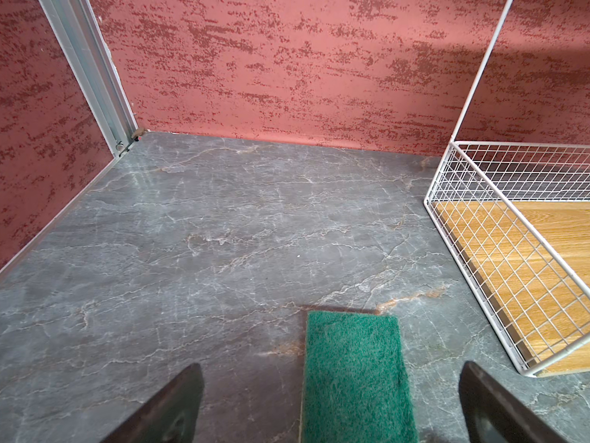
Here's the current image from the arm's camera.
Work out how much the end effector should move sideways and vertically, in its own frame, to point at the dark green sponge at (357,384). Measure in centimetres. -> Aligning the claw with the dark green sponge at (357,384) in the gripper's own frame takes 1.9 centimetres to the right and 6.8 centimetres down.
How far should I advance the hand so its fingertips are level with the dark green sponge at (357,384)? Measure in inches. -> The fingertips would come level with the dark green sponge at (357,384) after a forward move of 1.7 inches.
